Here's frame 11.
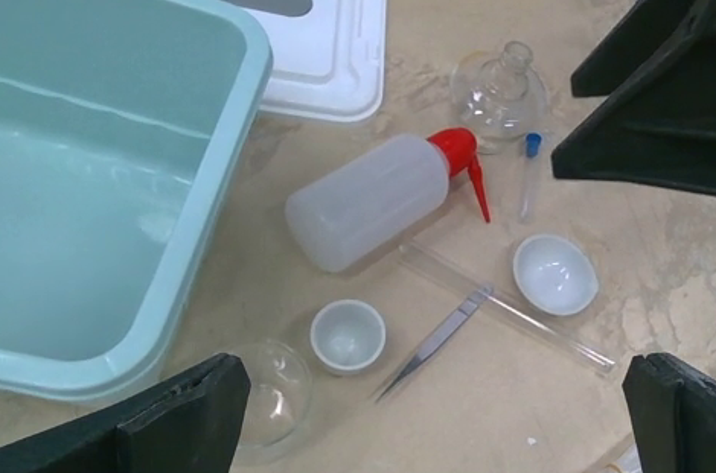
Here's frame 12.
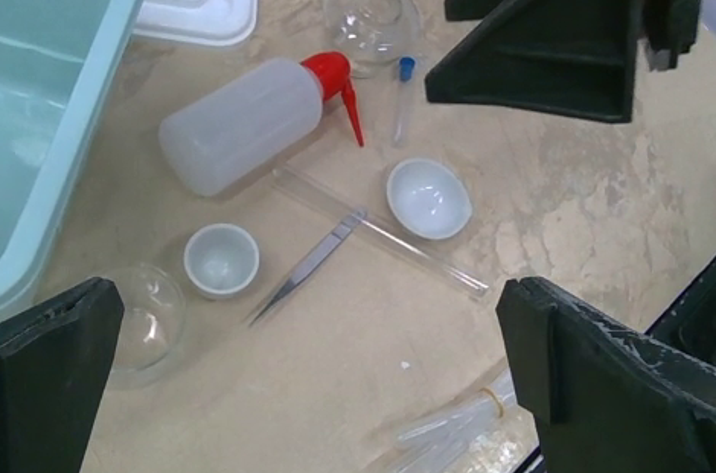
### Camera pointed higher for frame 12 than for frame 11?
No

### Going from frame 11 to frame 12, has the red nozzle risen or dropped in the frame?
Risen

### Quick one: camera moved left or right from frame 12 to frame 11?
Left

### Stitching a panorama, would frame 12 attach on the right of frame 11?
Yes

